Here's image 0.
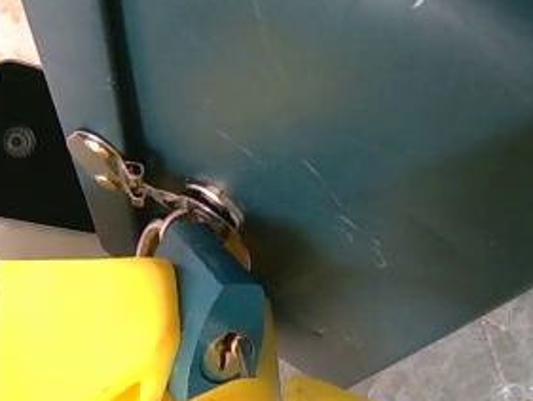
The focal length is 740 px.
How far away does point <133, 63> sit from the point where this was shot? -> around 9.7 centimetres
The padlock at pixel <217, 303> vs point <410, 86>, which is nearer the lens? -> point <410, 86>
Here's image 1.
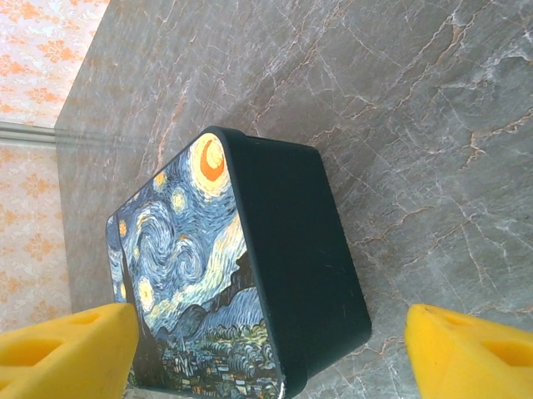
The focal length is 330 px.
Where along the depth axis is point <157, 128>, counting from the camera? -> around 36.0 centimetres
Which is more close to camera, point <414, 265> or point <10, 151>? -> point <414, 265>
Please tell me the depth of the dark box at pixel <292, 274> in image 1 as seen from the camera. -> around 14.9 centimetres
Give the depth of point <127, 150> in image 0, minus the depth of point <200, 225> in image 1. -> -4.2 centimetres
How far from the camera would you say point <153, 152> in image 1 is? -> around 36.8 centimetres
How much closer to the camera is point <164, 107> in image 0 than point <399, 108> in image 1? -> 6.4 centimetres
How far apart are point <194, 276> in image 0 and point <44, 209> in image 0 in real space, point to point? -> around 9.1 centimetres
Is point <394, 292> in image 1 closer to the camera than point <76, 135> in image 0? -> no
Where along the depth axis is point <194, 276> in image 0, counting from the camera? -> around 11.7 centimetres
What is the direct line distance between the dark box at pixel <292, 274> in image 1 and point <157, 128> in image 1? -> around 27.4 centimetres
